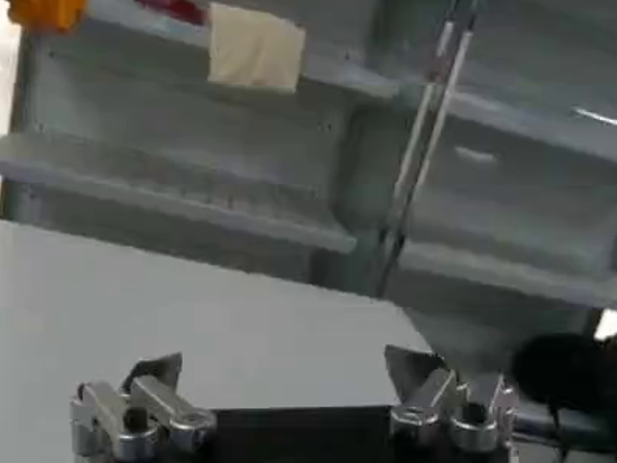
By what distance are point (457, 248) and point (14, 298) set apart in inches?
48.75

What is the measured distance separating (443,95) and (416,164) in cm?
14.2

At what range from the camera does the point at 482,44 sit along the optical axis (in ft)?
4.972

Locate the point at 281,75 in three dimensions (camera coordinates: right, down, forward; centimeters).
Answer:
(-6.0, -32.9, 110.7)

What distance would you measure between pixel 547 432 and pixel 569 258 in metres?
0.578

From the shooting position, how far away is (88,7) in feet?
3.417

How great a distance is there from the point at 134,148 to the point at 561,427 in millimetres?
1396

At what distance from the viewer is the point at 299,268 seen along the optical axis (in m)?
1.589

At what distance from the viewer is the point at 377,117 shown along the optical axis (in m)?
1.330

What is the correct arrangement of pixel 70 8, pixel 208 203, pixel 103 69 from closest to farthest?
pixel 70 8
pixel 208 203
pixel 103 69

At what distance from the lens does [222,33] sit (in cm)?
106.9

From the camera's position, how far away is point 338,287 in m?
1.316

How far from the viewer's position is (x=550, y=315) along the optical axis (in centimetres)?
172.2

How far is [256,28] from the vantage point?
3.550 feet

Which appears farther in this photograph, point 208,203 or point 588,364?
point 588,364

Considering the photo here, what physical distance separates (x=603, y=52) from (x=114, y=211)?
1508 millimetres

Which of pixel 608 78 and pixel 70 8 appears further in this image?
pixel 608 78

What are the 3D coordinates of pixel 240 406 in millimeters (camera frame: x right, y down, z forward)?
(-50, 129, 374)

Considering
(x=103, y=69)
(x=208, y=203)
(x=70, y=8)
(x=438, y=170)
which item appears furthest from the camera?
(x=438, y=170)

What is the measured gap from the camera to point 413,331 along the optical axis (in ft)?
2.010

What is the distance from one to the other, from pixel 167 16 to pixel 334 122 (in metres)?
0.560

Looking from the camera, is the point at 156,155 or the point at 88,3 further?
the point at 156,155

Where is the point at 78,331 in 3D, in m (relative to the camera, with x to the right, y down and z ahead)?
(-0.188, 0.081, 0.406)
